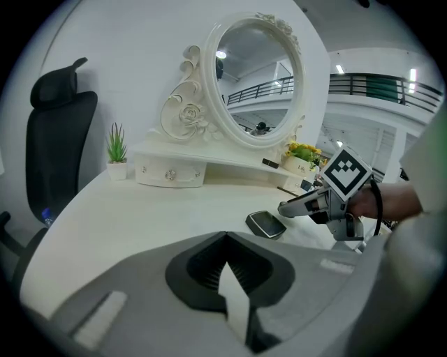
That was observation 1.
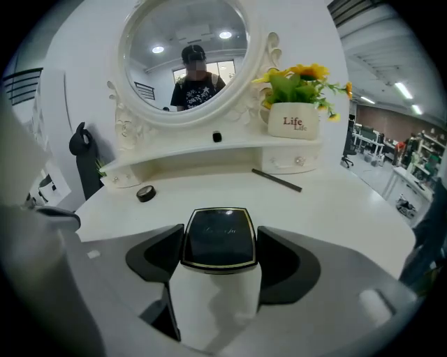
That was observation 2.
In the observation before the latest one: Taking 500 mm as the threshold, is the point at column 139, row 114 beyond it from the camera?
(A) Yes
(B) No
B

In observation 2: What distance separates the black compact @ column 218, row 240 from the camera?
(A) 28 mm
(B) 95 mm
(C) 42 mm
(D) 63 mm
B

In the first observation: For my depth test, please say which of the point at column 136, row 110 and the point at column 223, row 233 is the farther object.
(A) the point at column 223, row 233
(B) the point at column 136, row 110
B

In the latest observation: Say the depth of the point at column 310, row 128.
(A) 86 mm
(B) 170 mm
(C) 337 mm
B

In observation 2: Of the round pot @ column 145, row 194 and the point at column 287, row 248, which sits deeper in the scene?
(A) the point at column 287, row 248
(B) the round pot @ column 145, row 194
B

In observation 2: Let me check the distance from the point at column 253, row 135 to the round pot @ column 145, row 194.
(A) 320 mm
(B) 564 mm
A

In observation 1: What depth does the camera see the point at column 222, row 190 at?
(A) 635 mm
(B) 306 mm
B

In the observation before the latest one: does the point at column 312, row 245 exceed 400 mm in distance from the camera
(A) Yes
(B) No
B

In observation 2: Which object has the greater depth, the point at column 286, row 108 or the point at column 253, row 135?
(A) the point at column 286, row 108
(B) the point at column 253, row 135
B

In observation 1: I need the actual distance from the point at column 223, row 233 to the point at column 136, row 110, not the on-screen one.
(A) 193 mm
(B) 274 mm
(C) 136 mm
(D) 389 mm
D

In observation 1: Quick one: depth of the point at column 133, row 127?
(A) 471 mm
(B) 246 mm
B

